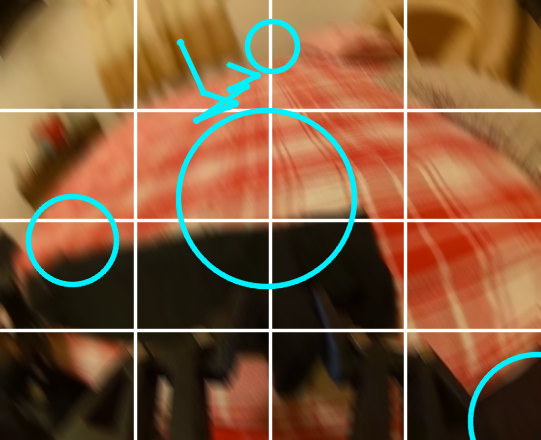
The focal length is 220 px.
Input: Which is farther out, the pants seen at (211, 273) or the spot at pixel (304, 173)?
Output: My answer is the spot at pixel (304, 173).
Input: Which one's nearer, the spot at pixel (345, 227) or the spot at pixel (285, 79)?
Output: The spot at pixel (345, 227) is in front.
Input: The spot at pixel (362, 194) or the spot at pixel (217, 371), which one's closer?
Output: It's the spot at pixel (217, 371).
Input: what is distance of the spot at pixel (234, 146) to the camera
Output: Estimated at 40 cm.
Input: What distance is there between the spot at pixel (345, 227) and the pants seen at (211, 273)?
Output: They're about 12 cm apart.
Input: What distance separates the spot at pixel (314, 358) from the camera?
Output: 10 cm, roughly.
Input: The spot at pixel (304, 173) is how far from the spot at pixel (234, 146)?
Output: About 20 cm.
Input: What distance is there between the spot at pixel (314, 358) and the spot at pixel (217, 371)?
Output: ~7 cm
